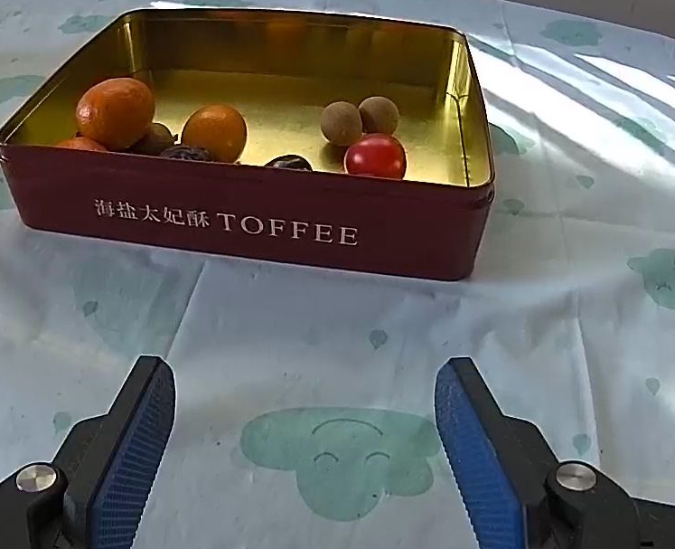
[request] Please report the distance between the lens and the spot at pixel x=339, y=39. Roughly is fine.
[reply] 14 inches
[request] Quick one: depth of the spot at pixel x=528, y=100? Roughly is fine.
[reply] 15 inches
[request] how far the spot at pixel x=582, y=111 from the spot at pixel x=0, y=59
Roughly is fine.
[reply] 19 inches
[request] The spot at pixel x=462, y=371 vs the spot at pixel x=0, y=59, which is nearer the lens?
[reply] the spot at pixel x=462, y=371
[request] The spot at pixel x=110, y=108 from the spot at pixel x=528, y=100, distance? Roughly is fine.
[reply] 11 inches
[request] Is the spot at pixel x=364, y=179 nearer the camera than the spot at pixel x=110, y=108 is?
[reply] yep
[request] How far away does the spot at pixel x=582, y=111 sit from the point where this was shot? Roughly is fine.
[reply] 14 inches
